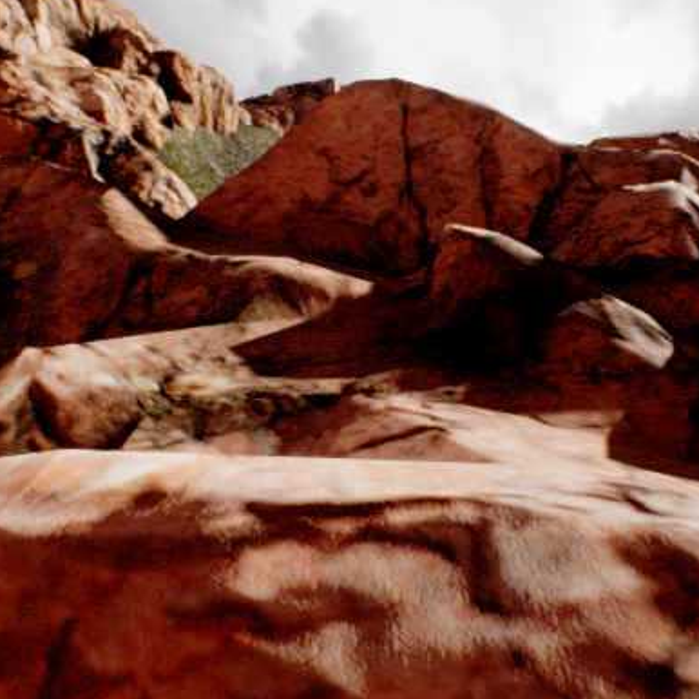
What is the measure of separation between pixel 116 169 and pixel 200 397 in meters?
19.8

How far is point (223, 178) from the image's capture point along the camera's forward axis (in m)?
49.6

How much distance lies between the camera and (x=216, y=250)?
1783cm

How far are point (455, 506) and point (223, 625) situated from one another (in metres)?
1.77

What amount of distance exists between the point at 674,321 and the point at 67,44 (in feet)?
175

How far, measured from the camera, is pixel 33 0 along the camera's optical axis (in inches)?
1637

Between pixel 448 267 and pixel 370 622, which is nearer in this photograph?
pixel 370 622

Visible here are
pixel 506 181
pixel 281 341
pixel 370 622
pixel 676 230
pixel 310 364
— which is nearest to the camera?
pixel 370 622

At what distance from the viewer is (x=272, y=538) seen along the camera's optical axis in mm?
3693

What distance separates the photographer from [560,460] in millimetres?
6627

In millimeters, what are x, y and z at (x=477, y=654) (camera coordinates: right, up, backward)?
(701, -1616, -3188)

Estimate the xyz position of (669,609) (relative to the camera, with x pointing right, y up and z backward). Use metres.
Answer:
(1.98, -1.59, -3.49)

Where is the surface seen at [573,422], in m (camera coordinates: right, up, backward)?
(3.52, -1.13, -8.82)

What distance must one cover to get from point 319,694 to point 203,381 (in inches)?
319

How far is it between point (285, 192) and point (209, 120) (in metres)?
36.0

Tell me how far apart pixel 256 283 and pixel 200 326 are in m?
1.57

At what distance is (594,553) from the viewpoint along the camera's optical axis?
379 centimetres

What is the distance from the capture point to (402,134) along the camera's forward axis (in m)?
25.3

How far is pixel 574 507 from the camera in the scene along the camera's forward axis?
4.46 m

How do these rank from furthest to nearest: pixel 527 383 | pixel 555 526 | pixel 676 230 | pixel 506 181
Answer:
pixel 506 181, pixel 676 230, pixel 527 383, pixel 555 526

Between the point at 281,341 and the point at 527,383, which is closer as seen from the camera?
the point at 527,383

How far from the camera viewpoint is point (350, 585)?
347cm

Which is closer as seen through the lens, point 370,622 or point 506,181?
point 370,622
